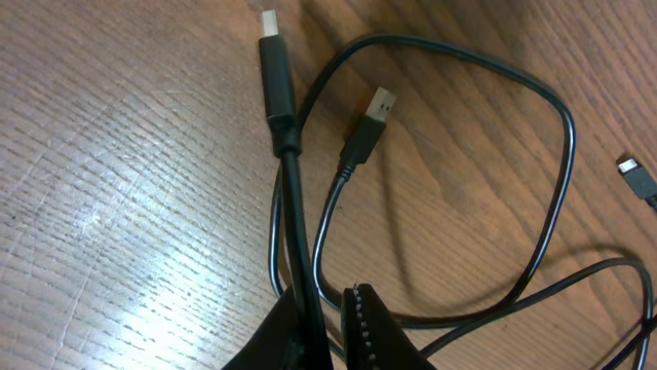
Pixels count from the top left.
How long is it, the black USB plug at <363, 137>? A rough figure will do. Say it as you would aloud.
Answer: four centimetres
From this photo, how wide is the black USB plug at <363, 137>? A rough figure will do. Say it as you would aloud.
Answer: one centimetre
